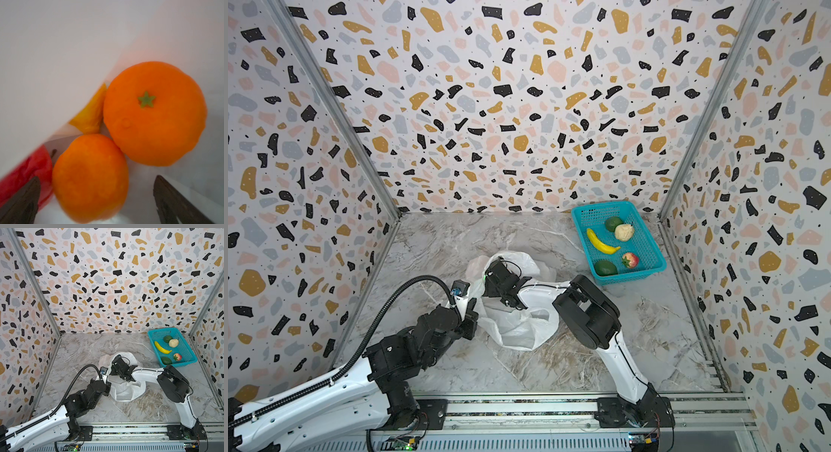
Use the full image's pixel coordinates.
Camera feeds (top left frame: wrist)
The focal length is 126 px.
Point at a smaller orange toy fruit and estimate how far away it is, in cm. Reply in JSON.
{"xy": [87, 161], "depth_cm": 9.4}
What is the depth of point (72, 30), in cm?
19.2
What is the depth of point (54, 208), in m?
0.131
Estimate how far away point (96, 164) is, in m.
0.092
